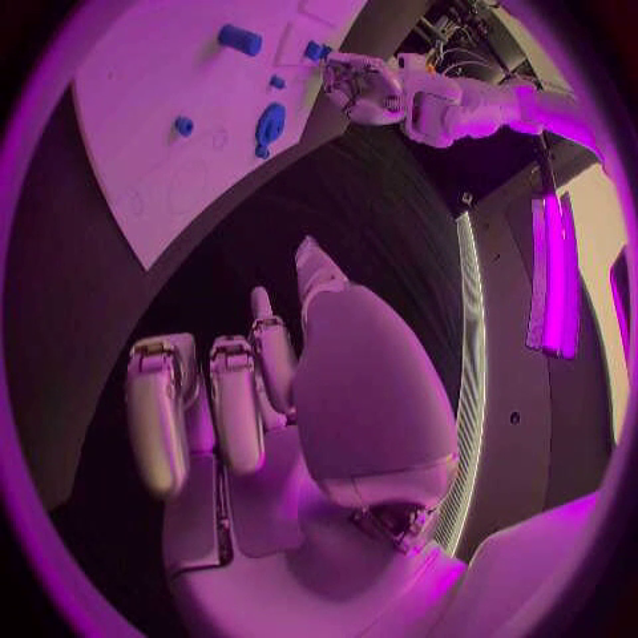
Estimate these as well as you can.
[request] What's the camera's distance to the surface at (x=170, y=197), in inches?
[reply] 6.0 in
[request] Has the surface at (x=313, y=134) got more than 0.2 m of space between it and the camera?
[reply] Yes
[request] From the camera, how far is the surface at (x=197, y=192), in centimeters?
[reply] 19.0 cm
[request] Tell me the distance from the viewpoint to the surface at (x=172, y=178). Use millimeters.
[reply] 137 mm
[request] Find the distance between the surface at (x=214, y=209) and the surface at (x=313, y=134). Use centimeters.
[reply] 34.1 cm
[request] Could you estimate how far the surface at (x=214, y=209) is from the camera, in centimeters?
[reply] 27.3 cm
